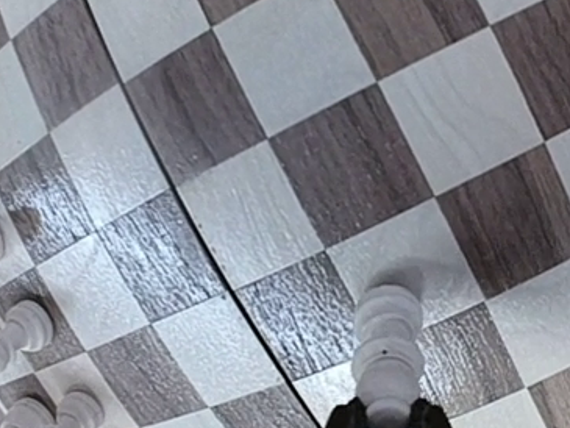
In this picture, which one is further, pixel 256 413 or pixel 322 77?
pixel 256 413

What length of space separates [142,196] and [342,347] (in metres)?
0.066

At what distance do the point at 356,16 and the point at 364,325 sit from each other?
0.072 metres

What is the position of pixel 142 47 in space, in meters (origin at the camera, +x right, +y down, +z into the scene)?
(-0.037, -0.041, 0.129)

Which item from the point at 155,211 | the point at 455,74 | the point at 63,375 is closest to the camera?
the point at 455,74

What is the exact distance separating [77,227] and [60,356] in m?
0.049

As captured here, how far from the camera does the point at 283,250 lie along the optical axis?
134mm

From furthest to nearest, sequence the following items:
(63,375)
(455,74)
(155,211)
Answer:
(63,375)
(155,211)
(455,74)

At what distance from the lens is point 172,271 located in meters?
0.143

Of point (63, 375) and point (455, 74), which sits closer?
point (455, 74)

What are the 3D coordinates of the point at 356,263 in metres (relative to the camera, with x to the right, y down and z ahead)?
(0.018, 0.012, 0.131)

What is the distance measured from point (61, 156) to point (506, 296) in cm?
12.6

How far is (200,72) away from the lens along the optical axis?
0.127 m

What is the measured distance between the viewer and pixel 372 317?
4.87 inches

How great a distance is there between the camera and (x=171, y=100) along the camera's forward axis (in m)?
0.130

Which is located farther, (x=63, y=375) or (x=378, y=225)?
(x=63, y=375)

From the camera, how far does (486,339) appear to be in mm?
129

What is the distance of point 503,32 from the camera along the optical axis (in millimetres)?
109

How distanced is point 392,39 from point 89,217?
95 mm

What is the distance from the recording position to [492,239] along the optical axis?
0.400 ft

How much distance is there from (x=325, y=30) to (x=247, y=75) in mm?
22

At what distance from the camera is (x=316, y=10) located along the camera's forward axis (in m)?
0.117

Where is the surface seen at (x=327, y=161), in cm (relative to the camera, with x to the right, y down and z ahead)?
(1.0, -1.2, 12.6)
